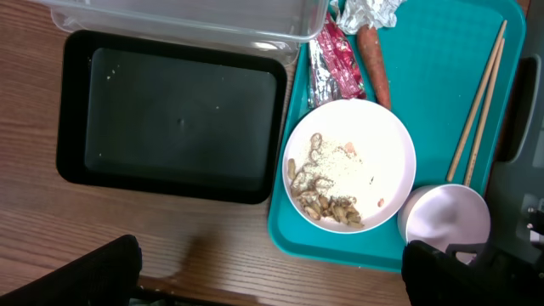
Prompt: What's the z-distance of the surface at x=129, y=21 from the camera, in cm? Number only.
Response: 30

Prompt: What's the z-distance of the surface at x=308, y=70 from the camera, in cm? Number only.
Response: 37

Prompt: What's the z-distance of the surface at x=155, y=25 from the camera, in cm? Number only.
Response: 29

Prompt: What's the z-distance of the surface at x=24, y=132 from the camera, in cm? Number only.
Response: 37

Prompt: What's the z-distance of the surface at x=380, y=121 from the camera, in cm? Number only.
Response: 38

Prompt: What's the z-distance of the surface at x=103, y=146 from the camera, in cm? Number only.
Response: 38

